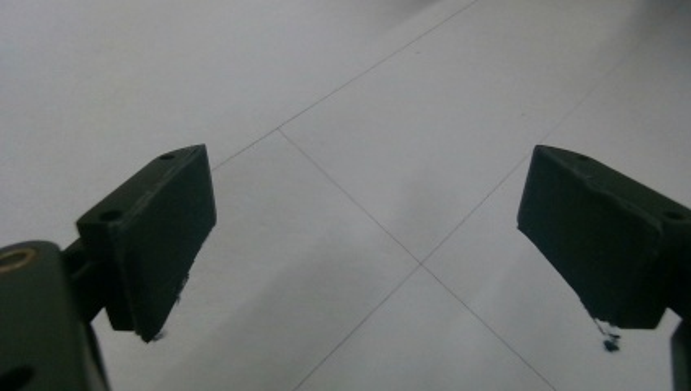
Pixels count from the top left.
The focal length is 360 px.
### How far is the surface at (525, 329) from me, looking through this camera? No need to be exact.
The camera is 13 cm from the surface at (525, 329).

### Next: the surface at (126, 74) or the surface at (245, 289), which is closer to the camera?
The surface at (245, 289) is in front.

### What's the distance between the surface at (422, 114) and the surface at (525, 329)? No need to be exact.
Roughly 11 cm in a straight line.

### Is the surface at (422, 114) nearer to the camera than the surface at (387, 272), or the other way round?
The surface at (387, 272) is the nearer one.

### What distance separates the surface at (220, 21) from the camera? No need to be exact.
It's about 21 cm away.

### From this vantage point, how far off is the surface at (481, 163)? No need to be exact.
17 cm from the camera.

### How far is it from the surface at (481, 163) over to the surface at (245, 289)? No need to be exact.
Roughly 12 cm.

